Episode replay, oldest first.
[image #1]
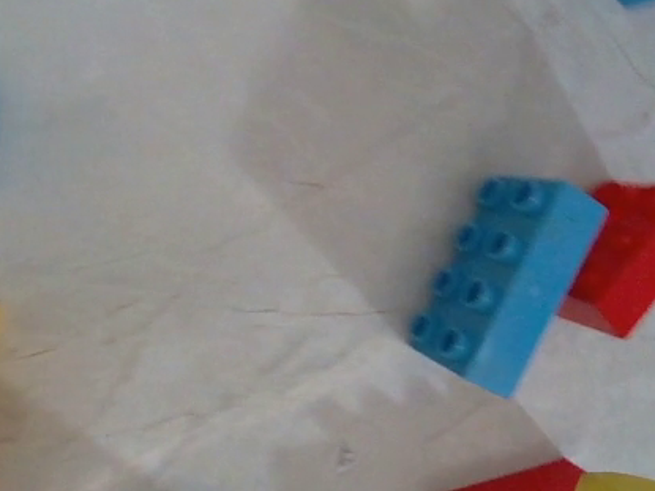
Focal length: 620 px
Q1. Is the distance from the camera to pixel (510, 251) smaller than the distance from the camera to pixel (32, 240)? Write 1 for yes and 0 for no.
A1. 0

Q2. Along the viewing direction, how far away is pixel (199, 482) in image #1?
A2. 7.3 inches.

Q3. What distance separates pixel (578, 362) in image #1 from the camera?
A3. 9.4 inches.

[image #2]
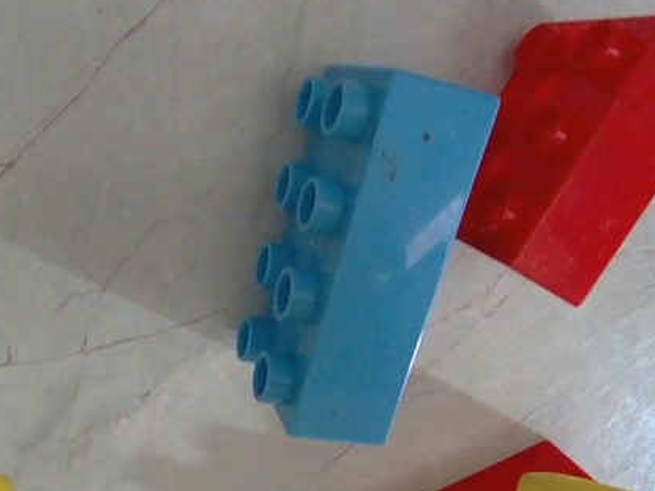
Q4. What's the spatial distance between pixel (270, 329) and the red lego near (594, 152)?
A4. 2.6 inches.

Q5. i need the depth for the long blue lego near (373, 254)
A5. 4.0 inches.

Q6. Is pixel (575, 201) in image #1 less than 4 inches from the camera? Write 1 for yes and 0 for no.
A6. 0

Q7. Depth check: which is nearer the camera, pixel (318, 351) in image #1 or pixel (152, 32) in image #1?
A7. Pixel (152, 32) in image #1.

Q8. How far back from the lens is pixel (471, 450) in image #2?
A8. 6.4 inches.

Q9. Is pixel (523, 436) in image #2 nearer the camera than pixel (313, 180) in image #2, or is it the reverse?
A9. Pixel (313, 180) in image #2.

